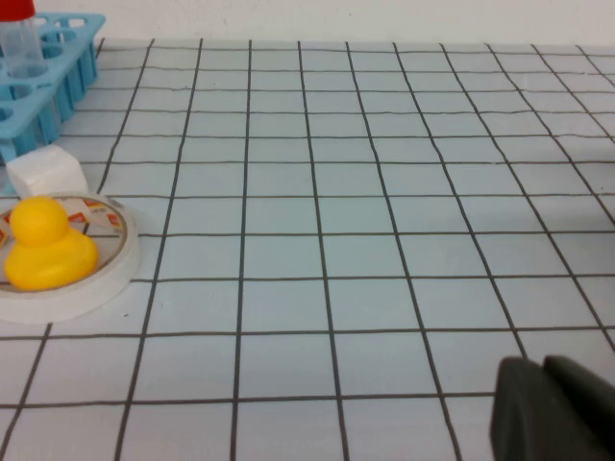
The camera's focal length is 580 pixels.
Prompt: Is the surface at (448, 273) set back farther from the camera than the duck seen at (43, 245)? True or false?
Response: true

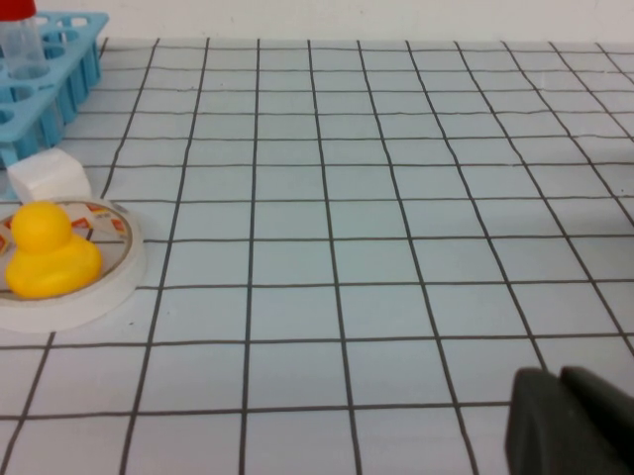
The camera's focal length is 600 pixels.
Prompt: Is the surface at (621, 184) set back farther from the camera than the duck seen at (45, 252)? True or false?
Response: true

